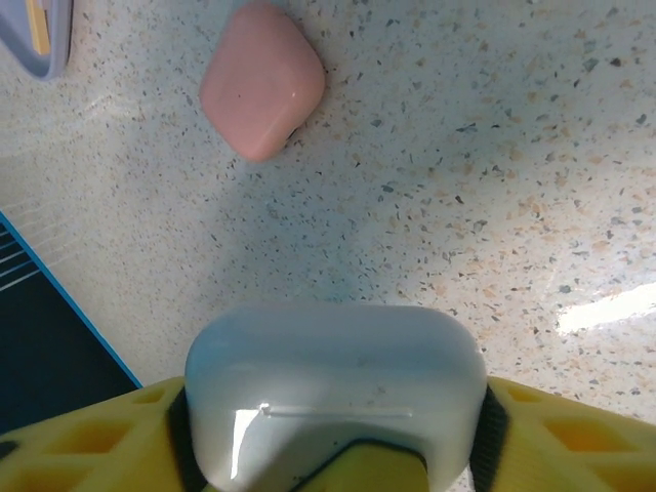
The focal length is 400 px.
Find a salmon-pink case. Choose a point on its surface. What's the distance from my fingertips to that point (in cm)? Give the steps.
Where the fingertips would meet: pixel (335, 399), depth: about 9.3 cm
Salmon-pink case: pixel (262, 86), depth: about 14.8 cm
Forward = object depth - fingertip depth = 14.8 - 9.3 = 5.5 cm
Right of the fingertips: about -2.6 cm
Down from the fingertips: about -9.5 cm
Total distance = sqrt(forward^2 + right^2 + down^2) = sqrt(5.5^2 + (-2.6)^2 + (-9.5)^2) = 11.3 cm
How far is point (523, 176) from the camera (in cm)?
13.0
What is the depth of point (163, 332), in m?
0.397
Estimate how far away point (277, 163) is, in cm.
19.2
